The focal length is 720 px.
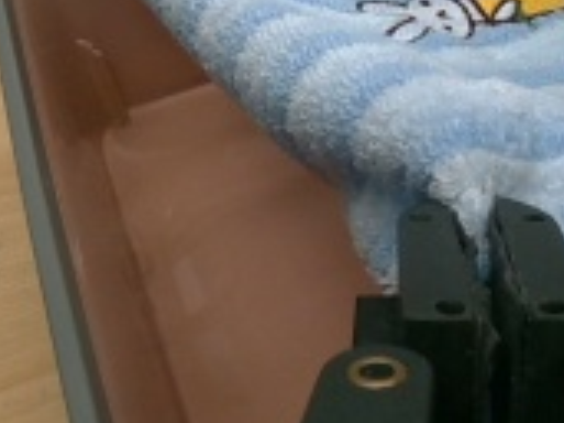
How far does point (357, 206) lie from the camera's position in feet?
0.455

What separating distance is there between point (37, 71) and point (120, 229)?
0.062 meters

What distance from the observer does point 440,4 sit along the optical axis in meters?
0.176

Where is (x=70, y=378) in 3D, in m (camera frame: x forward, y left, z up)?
(0.140, 0.038, -0.031)

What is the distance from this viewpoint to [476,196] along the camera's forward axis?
4.51 inches

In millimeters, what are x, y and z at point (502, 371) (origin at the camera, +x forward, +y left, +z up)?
(86, -28, -20)

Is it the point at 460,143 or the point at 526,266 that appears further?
the point at 460,143

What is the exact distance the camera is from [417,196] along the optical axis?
4.77 inches

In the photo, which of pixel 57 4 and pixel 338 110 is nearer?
pixel 338 110

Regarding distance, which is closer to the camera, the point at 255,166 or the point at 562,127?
the point at 562,127

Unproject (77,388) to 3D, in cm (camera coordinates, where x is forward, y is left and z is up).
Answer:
(13.9, 3.7, -3.3)

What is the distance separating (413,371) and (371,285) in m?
0.176

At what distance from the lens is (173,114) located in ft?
1.024

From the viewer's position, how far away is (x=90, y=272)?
0.177 metres

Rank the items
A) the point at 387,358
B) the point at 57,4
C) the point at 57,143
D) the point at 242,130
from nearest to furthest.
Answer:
the point at 387,358 → the point at 57,143 → the point at 57,4 → the point at 242,130

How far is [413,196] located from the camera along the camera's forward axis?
0.401ft

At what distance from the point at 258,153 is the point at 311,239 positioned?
0.050 m

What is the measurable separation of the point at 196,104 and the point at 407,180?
20.6 cm

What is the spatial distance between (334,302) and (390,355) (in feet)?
0.555

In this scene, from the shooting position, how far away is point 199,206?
0.907ft

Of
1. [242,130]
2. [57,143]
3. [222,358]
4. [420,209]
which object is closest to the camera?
[420,209]

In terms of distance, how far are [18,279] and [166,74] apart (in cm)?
10.2

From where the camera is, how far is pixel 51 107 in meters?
0.224
